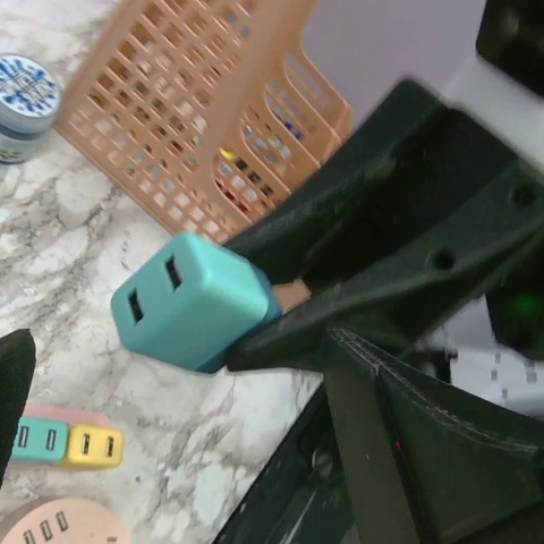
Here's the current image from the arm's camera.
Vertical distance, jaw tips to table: 0.275 m.
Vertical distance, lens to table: 0.395 m.
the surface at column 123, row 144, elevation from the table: 0.045 m.
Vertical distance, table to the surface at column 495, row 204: 0.341 m.
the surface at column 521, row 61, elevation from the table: 0.360 m.
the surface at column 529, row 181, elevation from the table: 0.351 m.
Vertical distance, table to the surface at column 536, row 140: 0.353 m.
